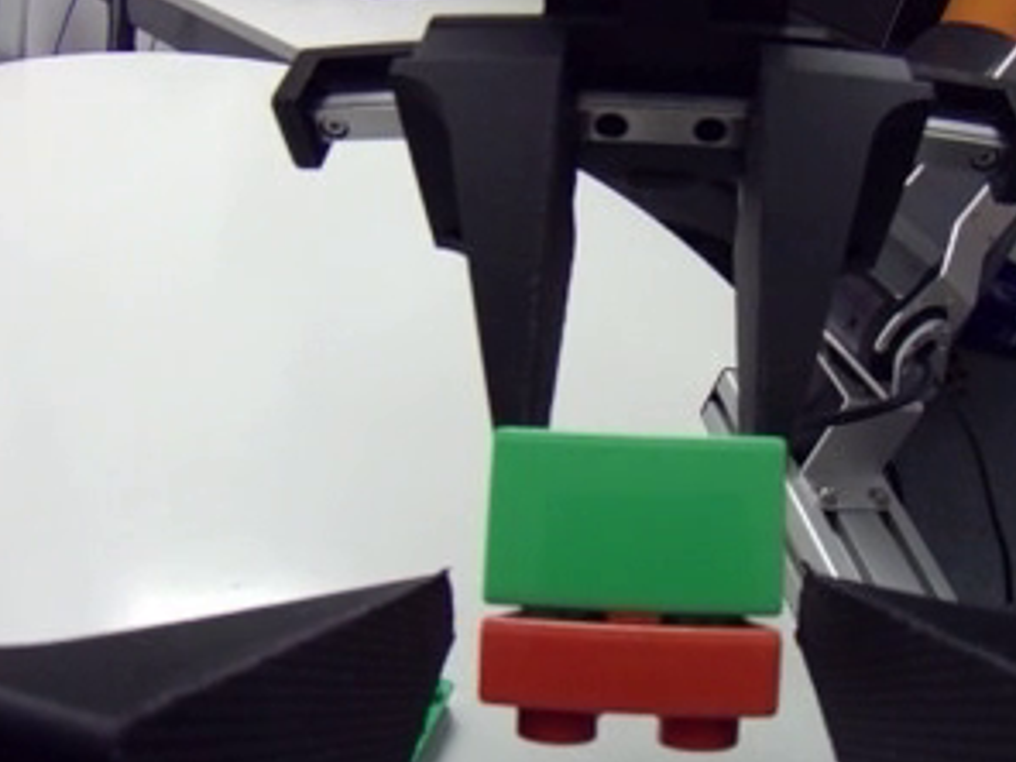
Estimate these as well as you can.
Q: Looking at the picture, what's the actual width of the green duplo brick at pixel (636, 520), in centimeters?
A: That'd be about 1.8 cm.
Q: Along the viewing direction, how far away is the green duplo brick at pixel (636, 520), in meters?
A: Maybe 0.081 m.
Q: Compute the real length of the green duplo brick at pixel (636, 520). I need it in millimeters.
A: Probably 31 mm.
